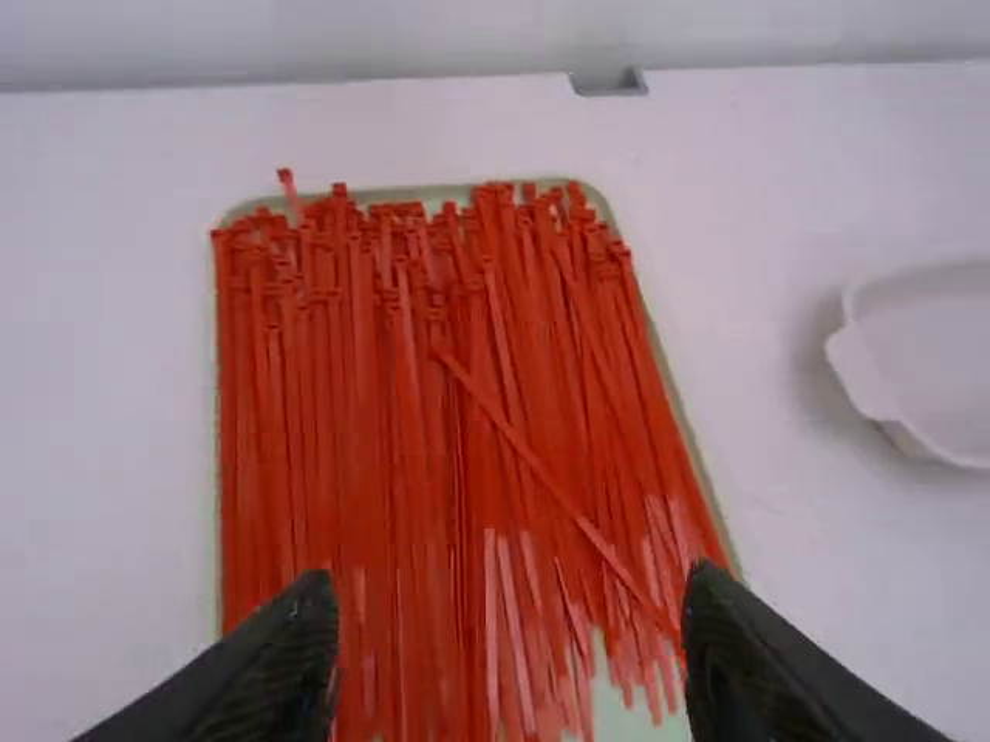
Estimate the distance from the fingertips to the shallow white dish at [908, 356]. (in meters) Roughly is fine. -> around 0.42 m
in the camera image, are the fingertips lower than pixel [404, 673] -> no
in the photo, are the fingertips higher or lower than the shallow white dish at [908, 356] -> lower
